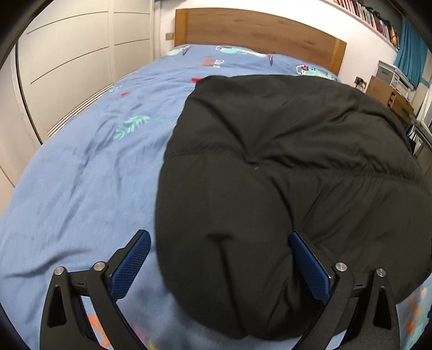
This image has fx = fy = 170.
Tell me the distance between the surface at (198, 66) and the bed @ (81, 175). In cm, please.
About 72.8 cm.
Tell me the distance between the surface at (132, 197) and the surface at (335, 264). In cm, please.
About 23.2 cm.
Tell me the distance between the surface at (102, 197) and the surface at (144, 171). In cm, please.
About 7.9 cm.
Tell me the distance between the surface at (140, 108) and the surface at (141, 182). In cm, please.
About 24.1 cm.
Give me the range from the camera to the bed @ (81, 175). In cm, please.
The depth is 21.5 cm.
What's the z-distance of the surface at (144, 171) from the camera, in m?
Roughly 0.240 m from the viewpoint.
